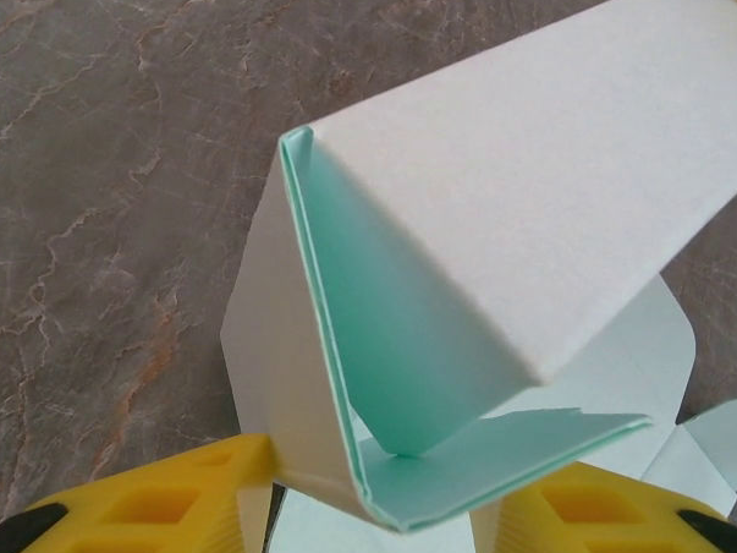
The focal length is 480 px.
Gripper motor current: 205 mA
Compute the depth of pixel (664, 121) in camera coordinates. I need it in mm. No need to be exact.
70 mm
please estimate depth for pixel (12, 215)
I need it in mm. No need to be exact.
145 mm
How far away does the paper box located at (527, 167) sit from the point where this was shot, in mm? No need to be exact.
60 mm
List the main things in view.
Folded card pieces, yellow gripper fingers, marbled surface
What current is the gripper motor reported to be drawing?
The gripper motor is reported to be drawing 205 mA.
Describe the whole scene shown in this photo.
Folded paper or card pieces, white outside and mint green inside, are seen close up above a dark, marble-like surface. Two yellow gripper fingers with black parts reach in from the bottom corners. More pale green card lies underneath and to the right.
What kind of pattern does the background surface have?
It has a marbled, stone-like pattern with irregular lighter and rusty veins.
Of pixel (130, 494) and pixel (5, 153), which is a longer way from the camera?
Pixel (5, 153)
